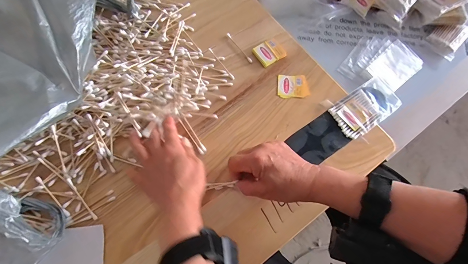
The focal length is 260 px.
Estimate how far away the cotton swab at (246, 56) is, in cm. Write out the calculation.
Endpoints: (226, 33), (252, 63)
Real size ≈ 6.9 cm
Apparent size = √((252 - 226)² + (63 - 33)²) = 40 px
Distance = focal length × real size / apparent size = 260 × 6.9 / 40 = 44.9 cm
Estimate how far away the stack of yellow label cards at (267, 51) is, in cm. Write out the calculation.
Endpoints: (257, 59), (281, 46)
Real size ≈ 4.7 cm
Apparent size = √((281 - 257)² + (59 - 46)²) = 27 px
Distance = focal length × real size / apparent size = 260 × 4.7 / 27 = 45.3 cm
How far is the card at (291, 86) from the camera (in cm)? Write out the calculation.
Endpoints: (277, 87), (308, 87)
Real size ≈ 5.4 cm
Apparent size = 308 - 277 = 31 px
Distance = focal length × real size / apparent size = 260 × 5.4 / 31 = 45.3 cm
